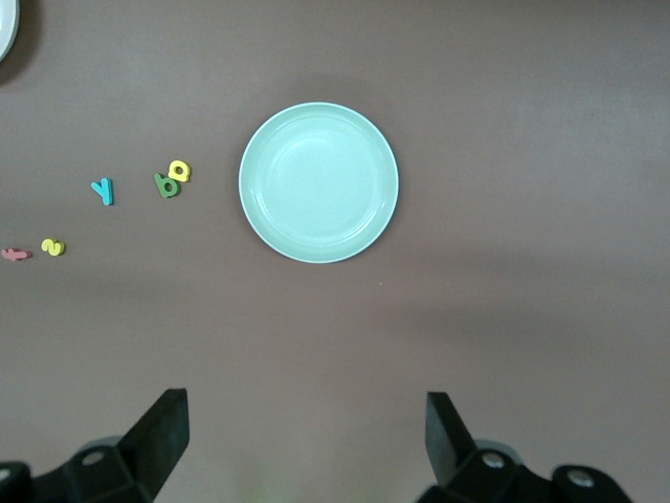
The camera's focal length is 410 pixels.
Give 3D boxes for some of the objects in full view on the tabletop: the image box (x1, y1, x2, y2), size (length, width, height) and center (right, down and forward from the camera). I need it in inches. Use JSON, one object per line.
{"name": "turquoise plate", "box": [239, 103, 399, 263], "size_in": [7.6, 7.6, 0.9], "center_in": [-0.8, -3.3, 20.4]}

